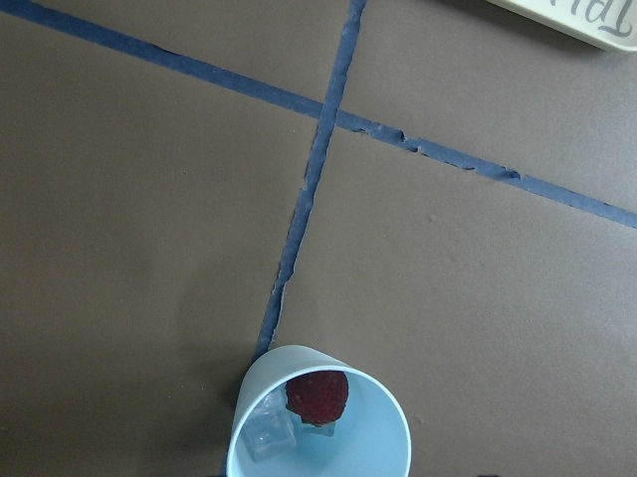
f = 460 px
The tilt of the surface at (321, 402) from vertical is 72°.
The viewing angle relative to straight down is 13°.
